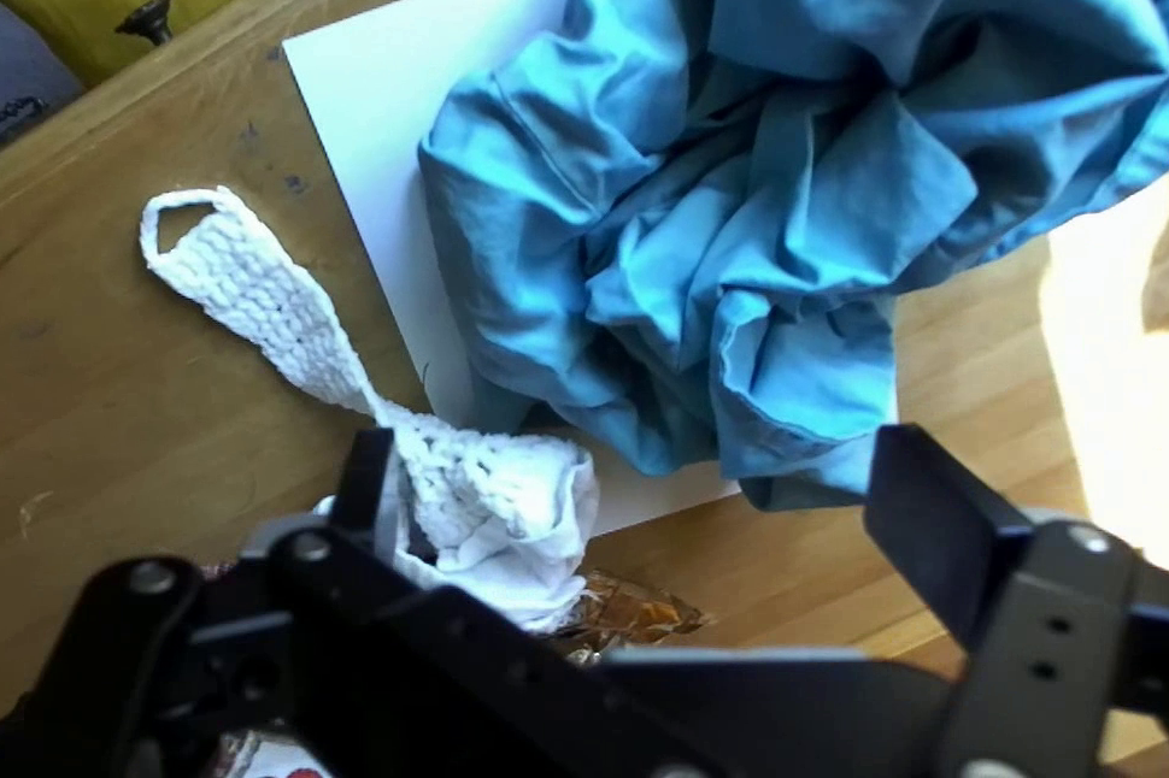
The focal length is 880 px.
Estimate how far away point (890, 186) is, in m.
0.27
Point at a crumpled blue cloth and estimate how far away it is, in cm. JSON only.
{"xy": [781, 188], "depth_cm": 29.8}
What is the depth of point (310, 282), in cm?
36.5
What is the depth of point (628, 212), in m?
0.34
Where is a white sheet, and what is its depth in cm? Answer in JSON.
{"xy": [382, 141], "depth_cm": 34.7}
